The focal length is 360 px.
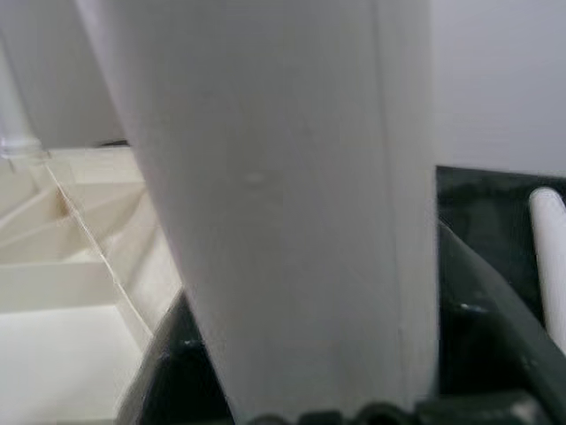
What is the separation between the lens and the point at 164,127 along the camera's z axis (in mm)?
51

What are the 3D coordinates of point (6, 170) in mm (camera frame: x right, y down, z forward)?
(-279, -37, 355)

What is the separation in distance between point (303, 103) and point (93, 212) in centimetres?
30.4

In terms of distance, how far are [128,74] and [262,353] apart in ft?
0.151

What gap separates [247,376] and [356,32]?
2.12 inches

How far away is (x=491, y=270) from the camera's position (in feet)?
0.226

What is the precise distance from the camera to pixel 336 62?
0.046 m

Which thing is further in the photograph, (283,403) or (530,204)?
(530,204)

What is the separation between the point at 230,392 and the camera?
0.199ft

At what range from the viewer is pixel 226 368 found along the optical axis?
0.193 feet

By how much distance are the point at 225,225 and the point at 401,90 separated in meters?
0.032

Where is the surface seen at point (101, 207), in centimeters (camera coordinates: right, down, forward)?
(-16.0, 0.0, 30.9)

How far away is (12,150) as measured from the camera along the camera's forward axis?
393 mm

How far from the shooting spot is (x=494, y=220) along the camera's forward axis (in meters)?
0.353

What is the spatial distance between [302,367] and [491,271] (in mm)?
41

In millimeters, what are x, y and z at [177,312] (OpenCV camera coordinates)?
(-20, 19, 65)

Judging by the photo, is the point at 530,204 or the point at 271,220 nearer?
the point at 271,220

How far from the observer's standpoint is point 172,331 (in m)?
0.061

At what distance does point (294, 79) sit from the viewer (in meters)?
0.046
